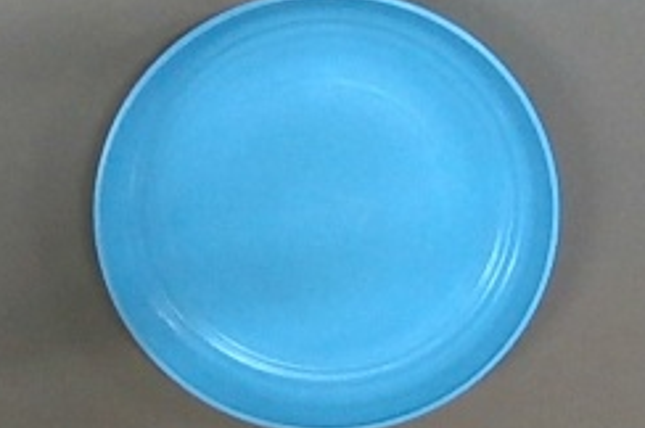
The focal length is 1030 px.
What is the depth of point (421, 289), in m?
0.46
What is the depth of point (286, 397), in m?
0.47
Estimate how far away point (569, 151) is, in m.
0.45
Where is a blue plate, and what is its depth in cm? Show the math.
Pixel: (329, 186)
Edges: (96, 211), (556, 211)
Span in pixels = 556 − 96 = 460 px
Physical span ≈ 19.5 cm
Depth = focal length × physical span ÷ span in pixels = 1030 × 19.5 ÷ 460 = 43.7 cm
